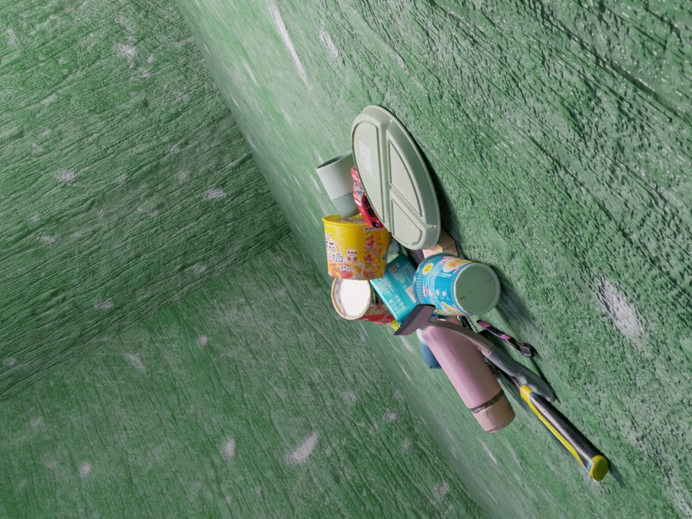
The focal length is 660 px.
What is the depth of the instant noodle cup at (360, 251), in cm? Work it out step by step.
Opposite edges: (324, 239), (390, 239)
Physical span across the line of sight ≈ 12.5 cm
Apparent span = 390 - 324 = 66 px
Distance from the camera = focal length * physical span / apparent span = 660 * 12.5 / 66 = 125.0 cm
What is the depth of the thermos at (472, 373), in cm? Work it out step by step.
Opposite edges: (434, 327), (502, 429)
Physical span across the line of sight ≈ 20.1 cm
Apparent span = sqrt((502 - 434)^2 + (429 - 327)^2) = 123 px
Distance from the camera = focal length * physical span / apparent span = 660 * 20.1 / 123 = 107.9 cm
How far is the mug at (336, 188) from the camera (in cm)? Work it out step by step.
Opposite edges: (332, 158), (357, 213)
Physical span across the line of sight ≈ 11.4 cm
Apparent span = sqrt((357 - 332)^2 + (213 - 158)^2) = 60 px
Distance from the camera = focal length * physical span / apparent span = 660 * 11.4 / 60 = 125.4 cm
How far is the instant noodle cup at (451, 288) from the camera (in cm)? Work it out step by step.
Opposite edges: (413, 284), (500, 284)
Physical span across the line of sight ≈ 12.2 cm
Apparent span = 500 - 413 = 87 px
Distance from the camera = focal length * physical span / apparent span = 660 * 12.2 / 87 = 92.6 cm
